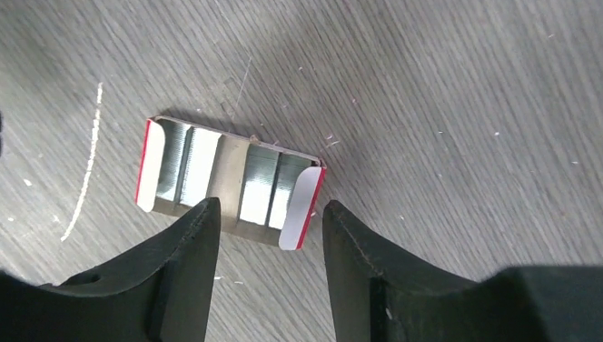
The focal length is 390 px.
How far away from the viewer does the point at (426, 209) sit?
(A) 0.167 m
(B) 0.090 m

A

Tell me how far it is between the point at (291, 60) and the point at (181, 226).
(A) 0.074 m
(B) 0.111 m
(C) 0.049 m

A

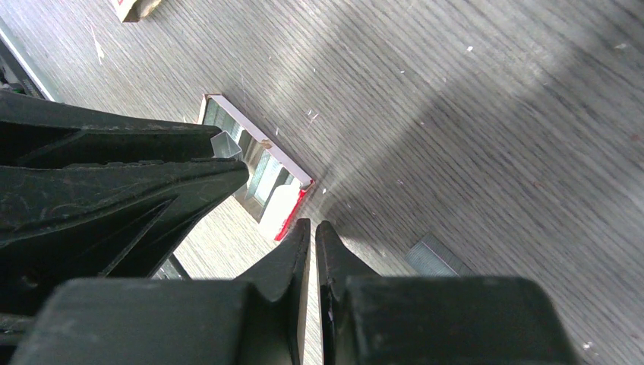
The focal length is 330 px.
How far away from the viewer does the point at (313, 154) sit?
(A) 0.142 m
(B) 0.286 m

A

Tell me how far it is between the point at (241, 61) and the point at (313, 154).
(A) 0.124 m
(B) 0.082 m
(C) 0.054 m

C

